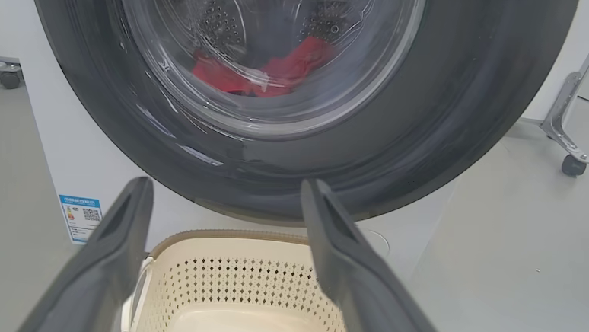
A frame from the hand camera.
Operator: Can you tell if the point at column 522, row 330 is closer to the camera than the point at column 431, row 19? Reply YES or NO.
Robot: NO
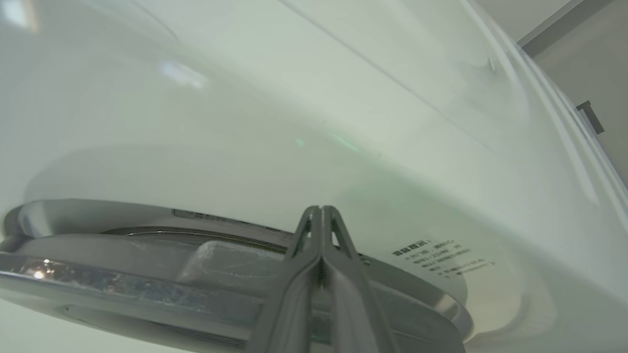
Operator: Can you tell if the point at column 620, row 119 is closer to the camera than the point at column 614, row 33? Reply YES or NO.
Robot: YES
